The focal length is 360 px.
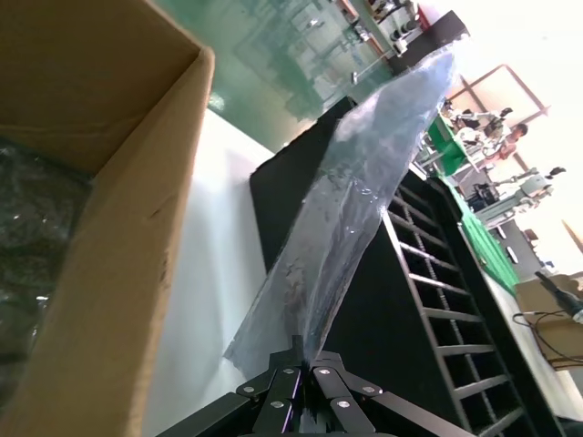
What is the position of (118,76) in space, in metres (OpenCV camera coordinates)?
(-0.098, -0.081, 0.205)

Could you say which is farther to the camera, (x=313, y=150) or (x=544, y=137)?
(x=544, y=137)

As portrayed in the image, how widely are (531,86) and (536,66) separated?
0.365 meters

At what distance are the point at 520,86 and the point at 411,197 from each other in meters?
7.211

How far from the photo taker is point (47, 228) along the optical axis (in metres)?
0.208

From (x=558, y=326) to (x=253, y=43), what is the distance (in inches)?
103.94

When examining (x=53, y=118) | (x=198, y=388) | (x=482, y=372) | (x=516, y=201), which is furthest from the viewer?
(x=516, y=201)

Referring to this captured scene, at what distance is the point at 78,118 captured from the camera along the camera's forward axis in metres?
0.224

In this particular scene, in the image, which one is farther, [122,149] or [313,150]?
[313,150]

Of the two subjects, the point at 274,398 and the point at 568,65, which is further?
the point at 568,65

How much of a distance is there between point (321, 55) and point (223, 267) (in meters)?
4.241

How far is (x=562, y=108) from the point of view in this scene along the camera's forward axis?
5.735 m

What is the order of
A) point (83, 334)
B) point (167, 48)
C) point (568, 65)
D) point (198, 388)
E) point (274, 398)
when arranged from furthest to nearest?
1. point (568, 65)
2. point (198, 388)
3. point (167, 48)
4. point (83, 334)
5. point (274, 398)

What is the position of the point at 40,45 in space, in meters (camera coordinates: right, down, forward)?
(-0.132, -0.091, 0.188)

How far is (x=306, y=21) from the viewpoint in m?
4.326

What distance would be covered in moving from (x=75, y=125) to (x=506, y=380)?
54.9 centimetres

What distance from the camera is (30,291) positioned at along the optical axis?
0.607 ft

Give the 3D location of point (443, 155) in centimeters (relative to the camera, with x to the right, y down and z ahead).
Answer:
(221.5, -88.7, 511.9)

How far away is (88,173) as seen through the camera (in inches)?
9.94

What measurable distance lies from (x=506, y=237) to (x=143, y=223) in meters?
6.767

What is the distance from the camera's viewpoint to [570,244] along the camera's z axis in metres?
5.334

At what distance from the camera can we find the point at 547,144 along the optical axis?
5829 millimetres

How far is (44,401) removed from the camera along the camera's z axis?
0.459 ft
